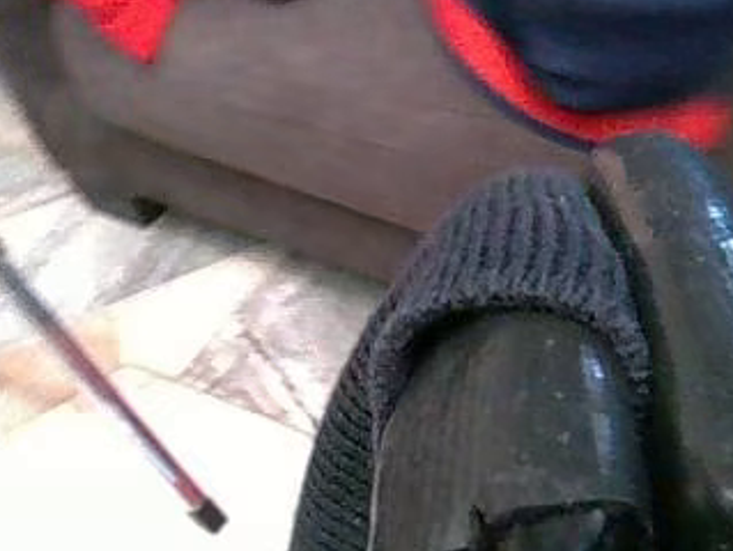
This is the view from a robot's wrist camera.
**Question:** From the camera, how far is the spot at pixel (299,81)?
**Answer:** The spot at pixel (299,81) appears at a camera distance of 90.9 cm.

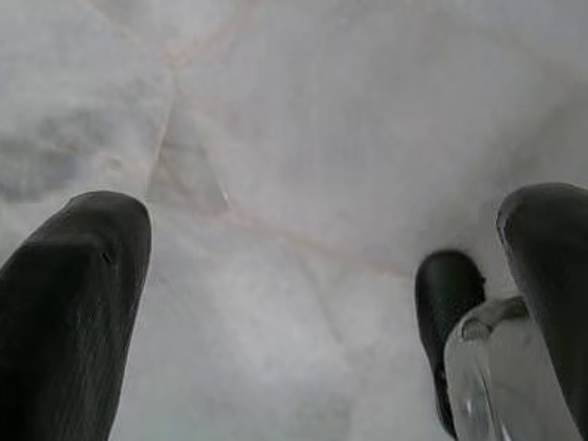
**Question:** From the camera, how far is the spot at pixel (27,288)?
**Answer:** The spot at pixel (27,288) appears at a camera distance of 6.8 cm.

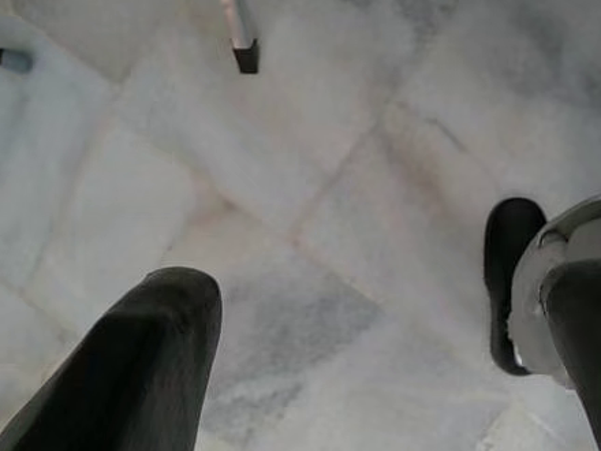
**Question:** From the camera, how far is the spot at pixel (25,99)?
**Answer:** The spot at pixel (25,99) appears at a camera distance of 70.0 cm.

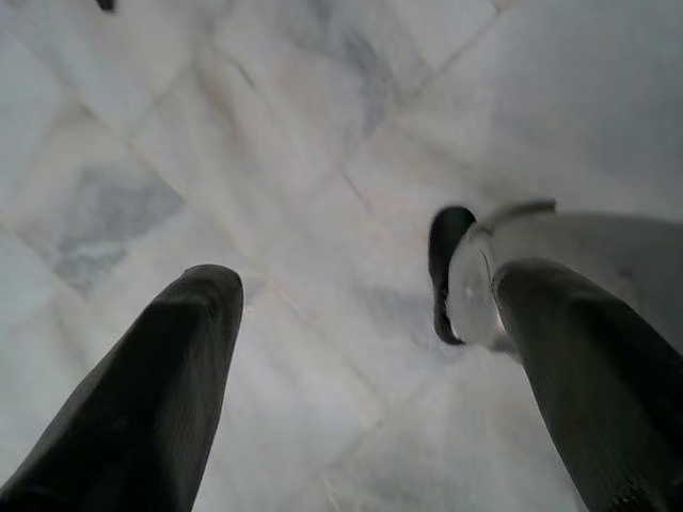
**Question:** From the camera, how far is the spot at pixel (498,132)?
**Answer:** The spot at pixel (498,132) appears at a camera distance of 58.4 cm.

